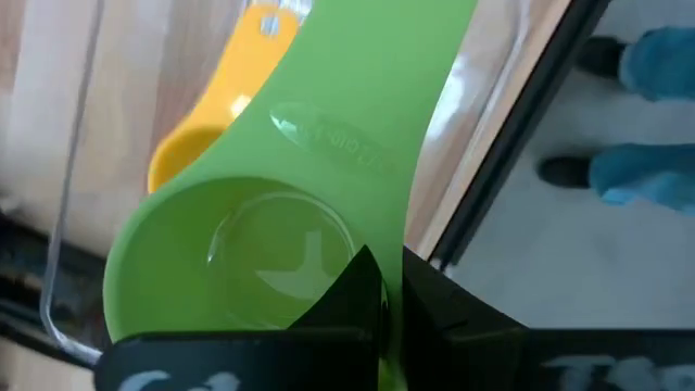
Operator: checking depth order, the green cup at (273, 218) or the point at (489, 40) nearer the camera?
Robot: It's the green cup at (273, 218).
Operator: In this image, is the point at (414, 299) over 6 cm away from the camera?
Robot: yes
